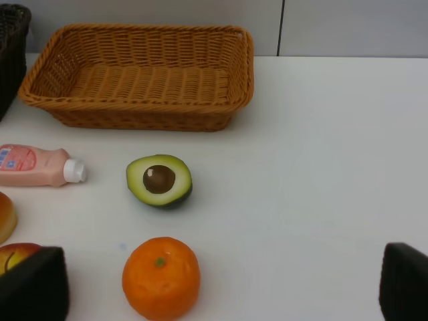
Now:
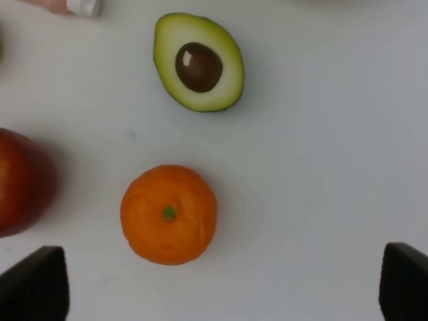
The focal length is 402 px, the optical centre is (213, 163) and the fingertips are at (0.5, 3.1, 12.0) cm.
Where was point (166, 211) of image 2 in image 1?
[157, 261]
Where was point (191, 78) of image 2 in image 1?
[155, 186]
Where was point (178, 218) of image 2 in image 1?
[167, 263]
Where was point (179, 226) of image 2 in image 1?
[169, 267]
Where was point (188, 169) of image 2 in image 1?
[167, 237]
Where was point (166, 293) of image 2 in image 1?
out of view
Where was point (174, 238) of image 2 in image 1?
[168, 277]
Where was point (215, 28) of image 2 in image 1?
[164, 156]
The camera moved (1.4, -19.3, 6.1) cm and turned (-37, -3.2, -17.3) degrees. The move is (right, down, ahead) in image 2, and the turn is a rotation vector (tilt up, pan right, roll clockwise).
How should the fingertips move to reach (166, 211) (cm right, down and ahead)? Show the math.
Same point in image 1: (157, 261)
Lens distortion: small
With the camera's turn undone = (157, 261) rotated by (37, 3.2, 17.3) degrees = (191, -26)
Parallax in y = -26 - 211 = -237 px
Pixels from centre = -26 - 163 = -189 px
Depth = (focal length * move down - pixels from centre * move ahead) / parallax = (402 * (-19.3) - (-189) * 6.1) / (-237) = (-7758.6 - (-1152.9)) / (-237) = -6605.7 / (-237) = 27.9 cm
Right of the camera = (x - centre x) * depth / focal length = (166 - 213) * 27.9 / 402 = -3.3 cm
Down from the camera = (y - centre y) * depth / focal length = (211 - 163) * 27.9 / 402 = 3.3 cm
Offset = (right, down, depth) - fingertips = (-3.3, 3.3, 27.9) - (0.5, 3.1, 12.0) = (-3.8, 0.2, 15.9) cm
Is that point where the fingertips would close? no
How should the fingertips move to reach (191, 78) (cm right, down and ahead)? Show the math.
Same point in image 1: (155, 186)
Lens distortion: small
With the camera's turn undone = (155, 186) rotated by (37, 3.2, 17.3) degrees = (209, -120)
Parallax in y = -120 - 78 = -198 px
Pixels from centre = -120 - 163 = -283 px
Depth = (focal length * move down - pixels from centre * move ahead) / parallax = (402 * (-19.3) - (-283) * 6.1) / (-198) = (-7758.6 - (-1726.3)) / (-198) = -6032.3 / (-198) = 30.5 cm
Right of the camera = (x - centre x) * depth / focal length = (191 - 213) * 30.5 / 402 = -1.7 cm
Down from the camera = (y - centre y) * depth / focal length = (78 - 163) * 30.5 / 402 = -6.4 cm
Offset = (right, down, depth) - fingertips = (-1.7, -6.4, 30.5) - (0.5, 3.1, 12.0) = (-2.2, -9.5, 18.5) cm
Is that point where the fingertips would close? no
